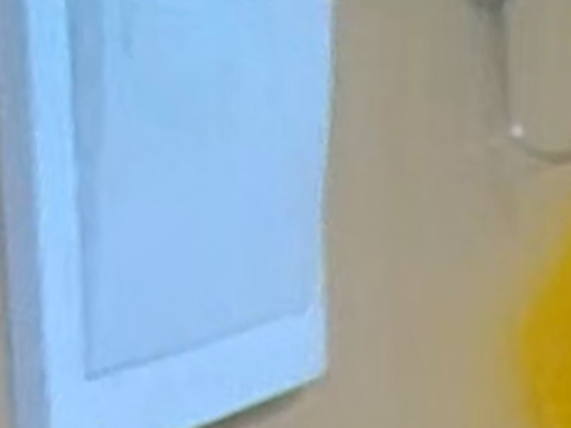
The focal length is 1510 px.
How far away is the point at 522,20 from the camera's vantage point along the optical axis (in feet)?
1.524

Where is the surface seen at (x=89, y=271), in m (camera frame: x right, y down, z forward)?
(-0.028, 0.008, 0.215)

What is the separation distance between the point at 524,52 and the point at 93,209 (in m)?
0.271

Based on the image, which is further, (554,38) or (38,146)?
(554,38)

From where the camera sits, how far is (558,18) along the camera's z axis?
470 mm

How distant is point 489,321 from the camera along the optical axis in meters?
0.389

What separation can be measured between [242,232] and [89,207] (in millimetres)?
43

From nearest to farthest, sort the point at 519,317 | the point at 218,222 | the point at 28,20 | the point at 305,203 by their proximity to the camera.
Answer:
the point at 28,20, the point at 218,222, the point at 305,203, the point at 519,317

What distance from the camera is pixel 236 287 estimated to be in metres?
0.254

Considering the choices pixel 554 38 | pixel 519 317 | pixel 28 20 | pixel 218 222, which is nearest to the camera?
pixel 28 20

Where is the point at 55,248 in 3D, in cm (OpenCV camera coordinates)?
(-3.2, 0.5, 21.1)

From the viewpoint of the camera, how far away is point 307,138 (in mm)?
268

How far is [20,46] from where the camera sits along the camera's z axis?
0.207 m

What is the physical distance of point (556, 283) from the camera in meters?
0.396

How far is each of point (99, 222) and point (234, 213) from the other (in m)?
0.038

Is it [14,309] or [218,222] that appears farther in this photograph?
[218,222]

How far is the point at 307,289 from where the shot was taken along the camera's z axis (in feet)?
0.908

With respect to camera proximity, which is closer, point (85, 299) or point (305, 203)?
point (85, 299)

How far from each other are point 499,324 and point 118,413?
181mm

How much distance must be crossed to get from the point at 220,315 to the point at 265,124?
33 mm

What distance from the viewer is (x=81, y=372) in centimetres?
21.6

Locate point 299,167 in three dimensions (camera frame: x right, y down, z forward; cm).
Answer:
(0.2, -0.8, 26.6)
